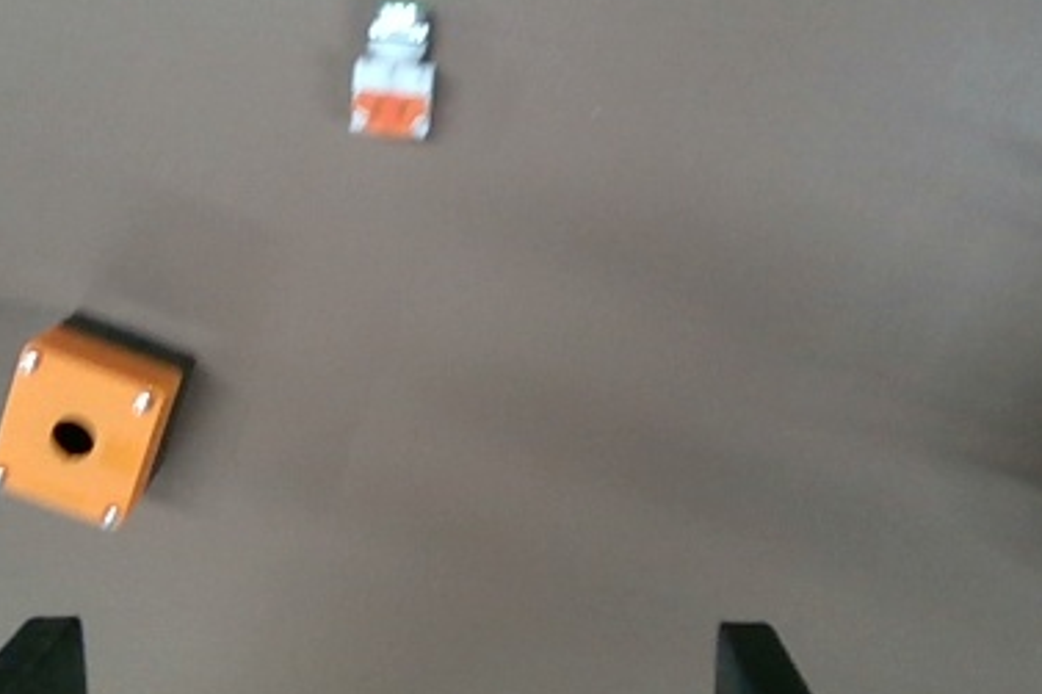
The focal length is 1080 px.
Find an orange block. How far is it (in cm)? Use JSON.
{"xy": [92, 388], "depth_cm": 51.4}
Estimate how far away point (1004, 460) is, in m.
0.58
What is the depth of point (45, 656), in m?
0.14
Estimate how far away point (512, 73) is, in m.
0.54
